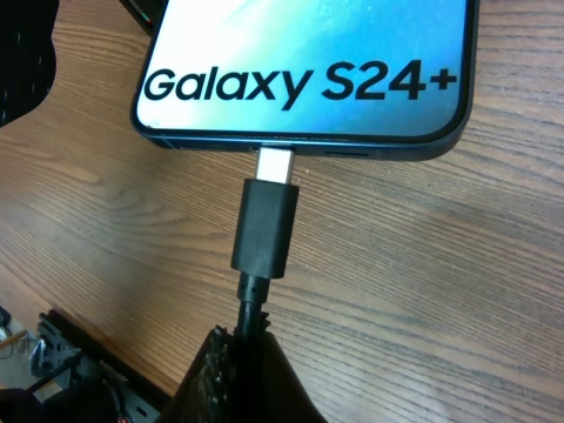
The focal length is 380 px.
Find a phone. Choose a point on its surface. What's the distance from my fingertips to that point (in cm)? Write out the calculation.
Where the fingertips would meet: at (250, 349), depth ≈ 9.5 cm
Phone: at (319, 76), depth ≈ 8.1 cm
Forward = object depth - fingertip depth = 8.1 - 9.5 = -1.4 cm
Right of the fingertips ≈ 1.5 cm
Down from the fingertips ≈ -6.3 cm
Distance = sqrt(forward^2 + right^2 + down^2) = sqrt((-1.4)^2 + 1.5^2 + (-6.3)^2) = 6.6 cm
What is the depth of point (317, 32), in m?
0.084
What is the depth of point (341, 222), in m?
0.306
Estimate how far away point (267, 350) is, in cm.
7.8
